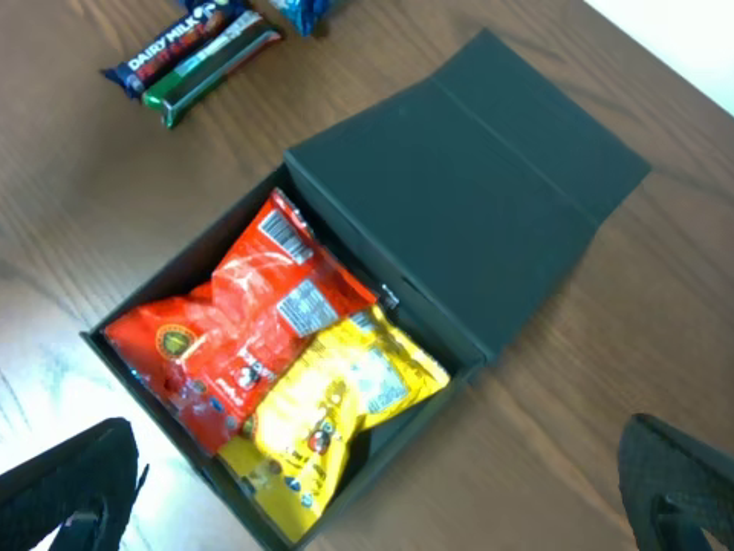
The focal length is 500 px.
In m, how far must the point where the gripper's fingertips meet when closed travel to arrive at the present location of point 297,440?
0.270

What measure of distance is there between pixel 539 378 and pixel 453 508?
0.120m

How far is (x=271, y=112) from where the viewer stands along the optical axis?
1.463 ft

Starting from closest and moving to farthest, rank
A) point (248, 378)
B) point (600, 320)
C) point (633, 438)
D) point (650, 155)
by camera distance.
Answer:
1. point (633, 438)
2. point (248, 378)
3. point (600, 320)
4. point (650, 155)

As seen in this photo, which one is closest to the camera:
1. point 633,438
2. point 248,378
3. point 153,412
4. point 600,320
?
point 633,438

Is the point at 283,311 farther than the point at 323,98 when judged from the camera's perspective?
No

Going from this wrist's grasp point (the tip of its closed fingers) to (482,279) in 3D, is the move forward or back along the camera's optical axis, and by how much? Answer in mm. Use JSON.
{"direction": "forward", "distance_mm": 252}

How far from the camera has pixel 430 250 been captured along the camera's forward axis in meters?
0.345

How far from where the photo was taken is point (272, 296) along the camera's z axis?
34.6cm

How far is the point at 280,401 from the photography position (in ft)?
1.165

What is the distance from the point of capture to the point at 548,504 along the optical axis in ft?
1.230

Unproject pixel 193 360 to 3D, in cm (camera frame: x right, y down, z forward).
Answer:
(-12.4, 6.0, 35.5)

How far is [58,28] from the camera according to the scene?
46.6cm

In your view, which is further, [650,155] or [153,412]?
[650,155]

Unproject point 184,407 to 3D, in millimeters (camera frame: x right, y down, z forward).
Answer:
(-126, 91, 342)

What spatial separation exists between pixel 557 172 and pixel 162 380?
1.184 feet

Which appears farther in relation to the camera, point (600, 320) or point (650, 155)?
point (650, 155)

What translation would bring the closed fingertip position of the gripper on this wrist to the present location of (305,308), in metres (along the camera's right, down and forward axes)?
(-0.043, -0.012, 0.252)

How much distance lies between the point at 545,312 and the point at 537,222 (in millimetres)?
74

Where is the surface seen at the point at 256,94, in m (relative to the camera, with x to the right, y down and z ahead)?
(-0.101, -0.165, 0.450)

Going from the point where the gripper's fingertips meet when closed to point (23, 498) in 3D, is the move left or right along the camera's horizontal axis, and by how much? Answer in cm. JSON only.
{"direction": "left", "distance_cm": 4.7}

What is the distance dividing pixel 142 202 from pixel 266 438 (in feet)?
0.753

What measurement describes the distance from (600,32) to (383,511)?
0.467 metres

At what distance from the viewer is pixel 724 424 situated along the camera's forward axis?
0.387 metres

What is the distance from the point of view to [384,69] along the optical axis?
45.5cm

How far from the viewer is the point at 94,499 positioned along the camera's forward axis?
0.273 feet
